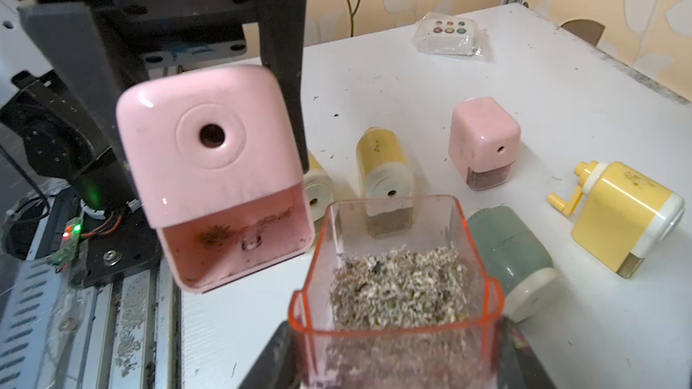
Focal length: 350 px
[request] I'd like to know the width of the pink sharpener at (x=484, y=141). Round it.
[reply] 8cm wide.
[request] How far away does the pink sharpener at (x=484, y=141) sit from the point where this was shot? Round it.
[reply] 36cm, roughly.
